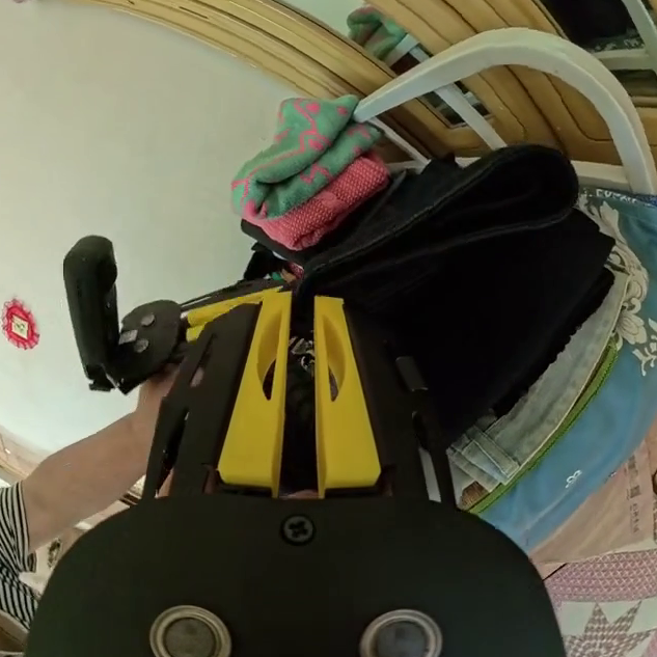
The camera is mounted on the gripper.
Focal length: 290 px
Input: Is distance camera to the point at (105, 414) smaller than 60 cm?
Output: No.
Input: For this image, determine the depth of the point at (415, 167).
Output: Approximately 48.7 cm.
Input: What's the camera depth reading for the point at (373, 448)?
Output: Approximately 6.8 cm.
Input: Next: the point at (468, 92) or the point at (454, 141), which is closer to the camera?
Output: The point at (468, 92).
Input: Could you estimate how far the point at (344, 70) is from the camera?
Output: Approximately 39.4 cm.
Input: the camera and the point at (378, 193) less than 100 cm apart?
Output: Yes.
